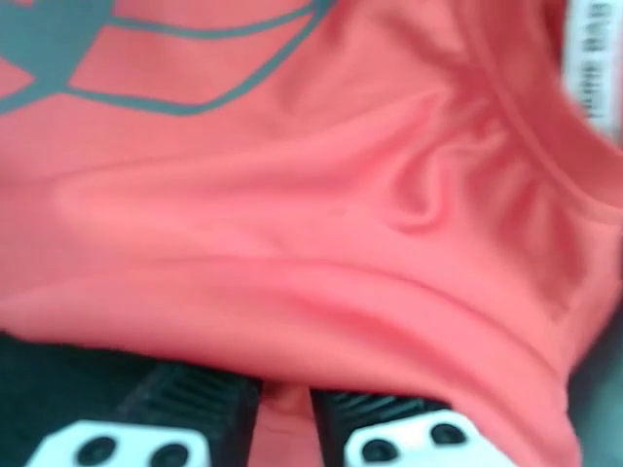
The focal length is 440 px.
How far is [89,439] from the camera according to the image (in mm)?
72

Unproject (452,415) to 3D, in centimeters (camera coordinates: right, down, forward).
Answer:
(2.3, 3.3, 8.0)

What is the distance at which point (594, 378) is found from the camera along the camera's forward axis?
0.388 feet

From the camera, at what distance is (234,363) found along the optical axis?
0.10 m

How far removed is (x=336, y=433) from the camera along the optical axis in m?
0.08

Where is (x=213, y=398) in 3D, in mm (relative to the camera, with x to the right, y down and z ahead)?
(-22, 32, 87)

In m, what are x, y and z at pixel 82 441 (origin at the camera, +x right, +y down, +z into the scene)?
(-0.039, 0.034, 0.072)

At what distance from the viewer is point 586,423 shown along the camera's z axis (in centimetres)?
11.9

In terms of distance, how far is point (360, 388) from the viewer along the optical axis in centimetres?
9.4

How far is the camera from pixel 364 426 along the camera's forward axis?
0.269ft

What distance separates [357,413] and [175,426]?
1.35 inches

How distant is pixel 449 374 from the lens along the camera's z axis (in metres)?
0.10

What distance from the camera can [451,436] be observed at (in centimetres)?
7.9
